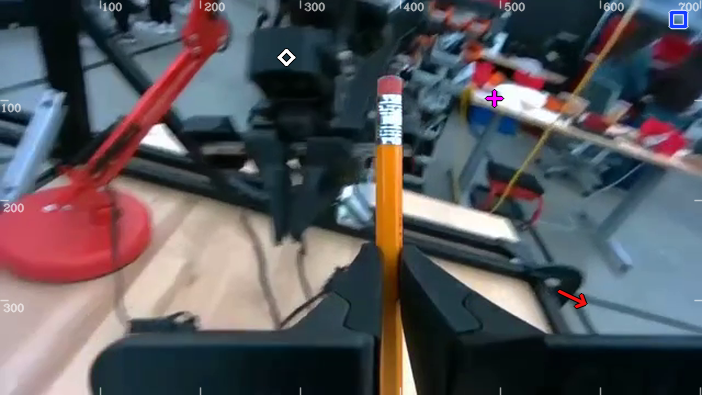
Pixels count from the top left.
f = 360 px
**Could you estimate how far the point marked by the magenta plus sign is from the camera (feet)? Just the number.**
6.7

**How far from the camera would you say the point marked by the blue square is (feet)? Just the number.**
10.3

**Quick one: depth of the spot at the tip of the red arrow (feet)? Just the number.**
6.4

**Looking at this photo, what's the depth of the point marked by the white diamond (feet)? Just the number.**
0.7

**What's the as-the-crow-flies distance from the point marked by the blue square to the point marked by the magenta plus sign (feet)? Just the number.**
8.4

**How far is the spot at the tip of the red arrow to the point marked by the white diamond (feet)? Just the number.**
7.5

